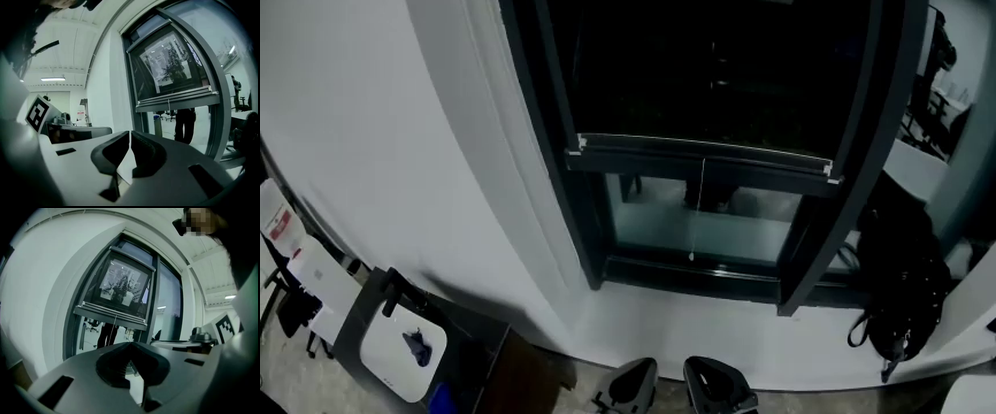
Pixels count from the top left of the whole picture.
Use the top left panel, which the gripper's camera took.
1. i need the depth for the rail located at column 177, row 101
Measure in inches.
15.2 in
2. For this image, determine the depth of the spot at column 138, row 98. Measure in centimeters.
67.8 cm
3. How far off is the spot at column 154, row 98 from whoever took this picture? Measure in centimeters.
53.8 cm
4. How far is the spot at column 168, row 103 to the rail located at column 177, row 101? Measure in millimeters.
73 mm
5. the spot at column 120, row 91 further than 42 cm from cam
yes
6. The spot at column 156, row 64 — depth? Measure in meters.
0.507 m
